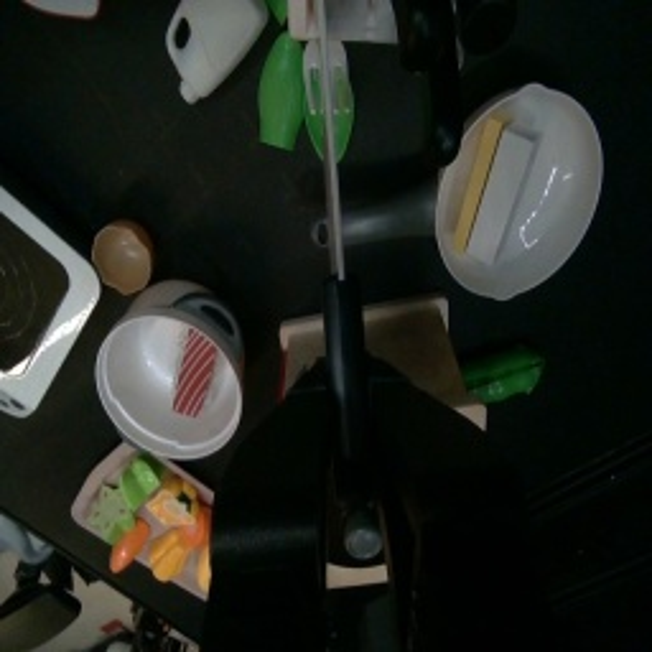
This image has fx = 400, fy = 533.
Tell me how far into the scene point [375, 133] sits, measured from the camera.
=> about 28.4 cm
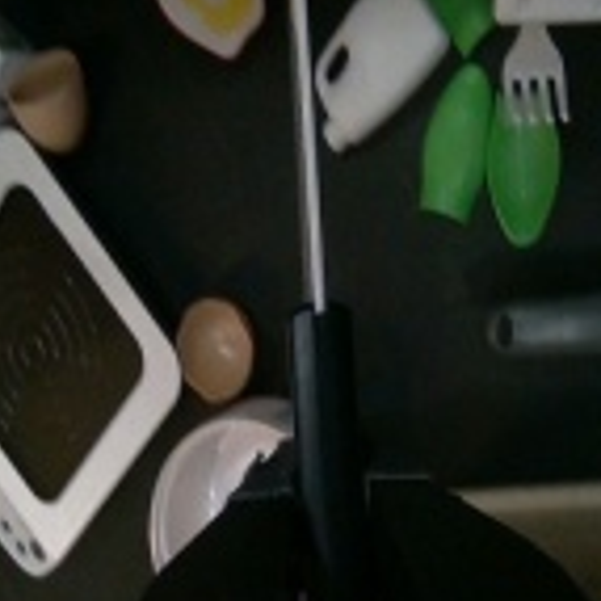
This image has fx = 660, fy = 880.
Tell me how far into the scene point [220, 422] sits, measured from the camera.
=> about 33.6 cm
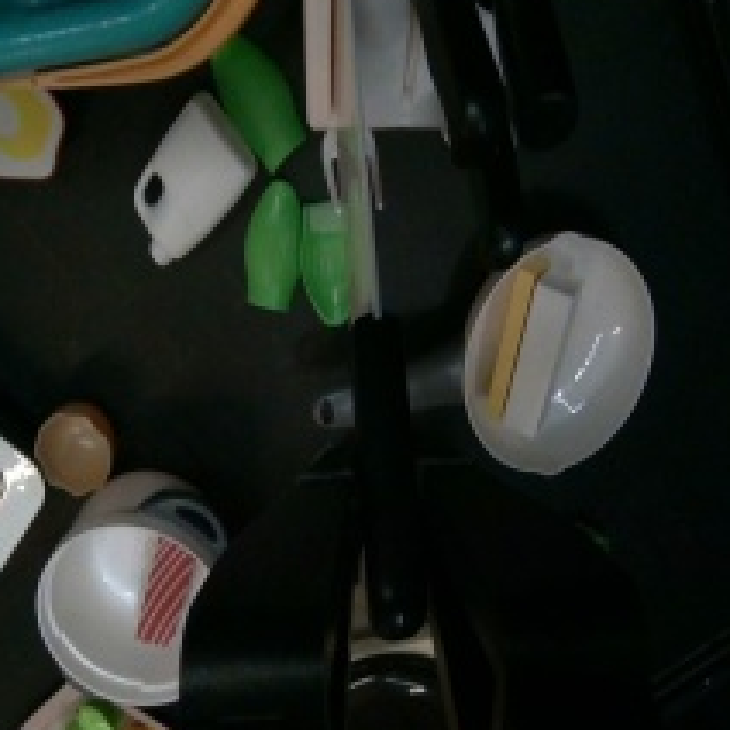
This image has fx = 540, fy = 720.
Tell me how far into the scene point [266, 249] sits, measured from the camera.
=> about 30.1 cm
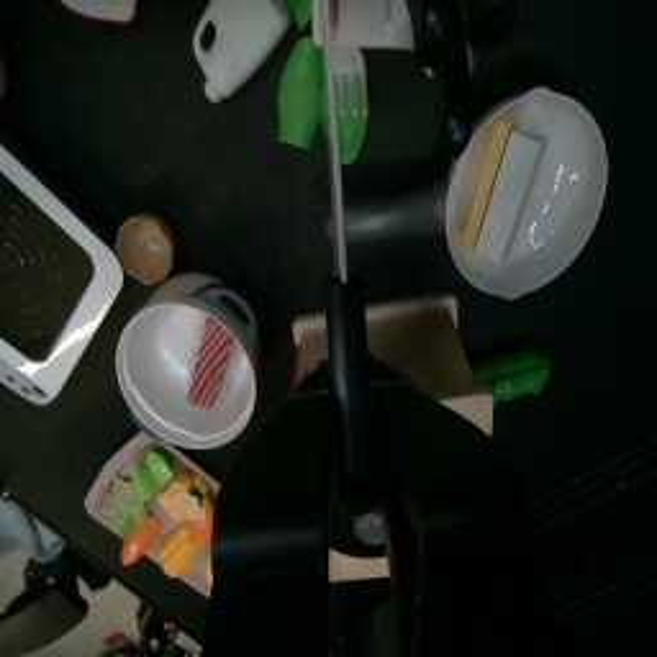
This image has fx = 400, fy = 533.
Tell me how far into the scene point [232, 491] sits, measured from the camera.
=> about 7.4 cm
